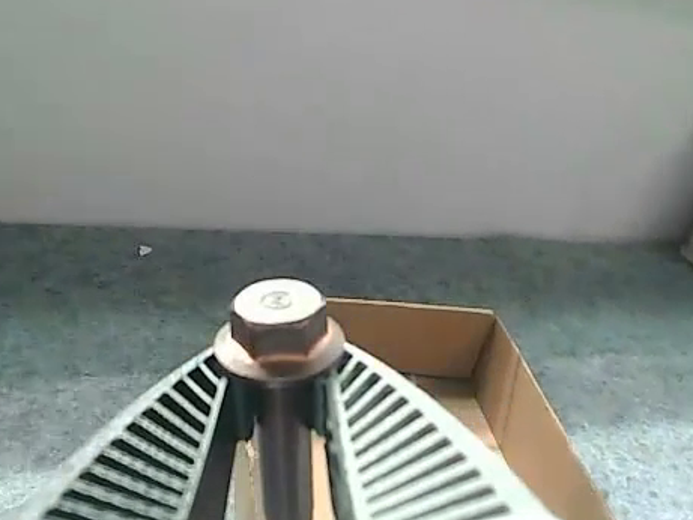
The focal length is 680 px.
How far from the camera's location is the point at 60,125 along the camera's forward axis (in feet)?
1.433

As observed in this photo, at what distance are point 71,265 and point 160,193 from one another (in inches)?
3.28

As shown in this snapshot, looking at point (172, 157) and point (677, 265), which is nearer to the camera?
point (172, 157)

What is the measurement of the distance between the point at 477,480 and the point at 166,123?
41.3 cm

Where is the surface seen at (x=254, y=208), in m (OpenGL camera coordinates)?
(-0.071, 0.040, -0.517)

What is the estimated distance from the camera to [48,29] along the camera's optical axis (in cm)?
40.2

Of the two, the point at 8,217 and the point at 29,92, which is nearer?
the point at 29,92

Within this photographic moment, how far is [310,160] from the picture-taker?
0.508m

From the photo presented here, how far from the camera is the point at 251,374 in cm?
11.0

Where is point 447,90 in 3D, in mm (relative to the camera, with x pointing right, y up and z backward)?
(75, 126, -511)

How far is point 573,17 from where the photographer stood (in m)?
0.507

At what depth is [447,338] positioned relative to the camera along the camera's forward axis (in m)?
0.408

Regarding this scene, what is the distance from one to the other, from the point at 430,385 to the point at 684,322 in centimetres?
26.2

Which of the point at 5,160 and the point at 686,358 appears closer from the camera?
the point at 5,160

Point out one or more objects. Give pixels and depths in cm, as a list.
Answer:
- bolt [278,320]: 11.0 cm

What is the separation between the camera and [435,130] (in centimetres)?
52.6

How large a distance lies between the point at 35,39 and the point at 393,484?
404 millimetres

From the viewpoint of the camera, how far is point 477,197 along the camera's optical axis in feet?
1.891
